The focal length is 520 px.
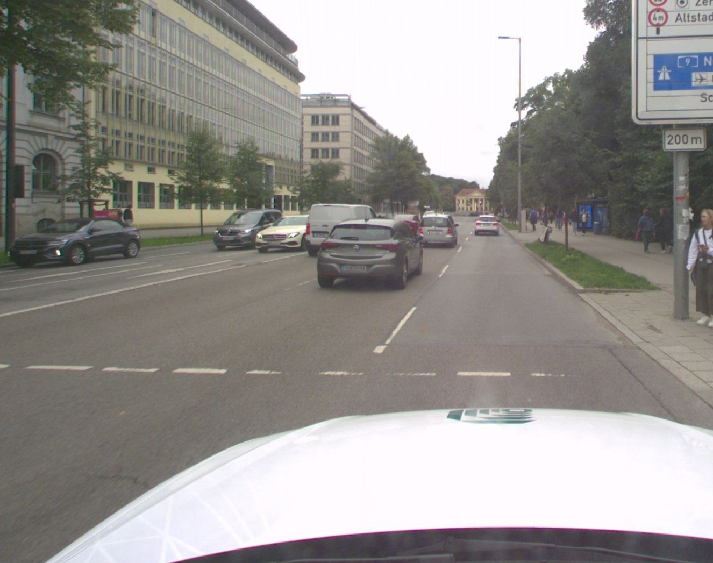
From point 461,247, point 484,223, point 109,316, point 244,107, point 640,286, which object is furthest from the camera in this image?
point 244,107

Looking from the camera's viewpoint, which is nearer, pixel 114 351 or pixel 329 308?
pixel 114 351

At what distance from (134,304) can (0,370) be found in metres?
3.78

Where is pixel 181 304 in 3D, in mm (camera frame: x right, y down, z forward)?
(-2696, 304, 9633)

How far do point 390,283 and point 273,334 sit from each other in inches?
144

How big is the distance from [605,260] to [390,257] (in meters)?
7.80

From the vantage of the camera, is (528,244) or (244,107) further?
(244,107)

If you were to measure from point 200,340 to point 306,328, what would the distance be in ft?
4.10

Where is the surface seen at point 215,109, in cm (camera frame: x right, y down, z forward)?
(-1246, -1583, 5122)

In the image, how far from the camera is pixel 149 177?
142ft

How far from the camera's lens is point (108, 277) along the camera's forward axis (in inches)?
566

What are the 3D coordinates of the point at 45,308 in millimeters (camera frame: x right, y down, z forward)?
(-4470, 313, 9377)

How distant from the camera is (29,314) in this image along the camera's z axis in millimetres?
8950

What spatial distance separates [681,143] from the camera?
6.58 meters

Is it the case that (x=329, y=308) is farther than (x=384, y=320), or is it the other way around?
(x=329, y=308)

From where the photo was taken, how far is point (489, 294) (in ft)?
32.5

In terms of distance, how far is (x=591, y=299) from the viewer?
29.1 feet

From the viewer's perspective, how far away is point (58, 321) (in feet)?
27.8

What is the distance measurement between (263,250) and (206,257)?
2.75m

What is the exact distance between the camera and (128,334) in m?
7.52

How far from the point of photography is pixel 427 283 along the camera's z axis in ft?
37.9

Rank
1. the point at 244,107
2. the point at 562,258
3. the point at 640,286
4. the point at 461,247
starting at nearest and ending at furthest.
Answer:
the point at 640,286, the point at 562,258, the point at 461,247, the point at 244,107

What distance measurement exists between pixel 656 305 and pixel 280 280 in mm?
7892
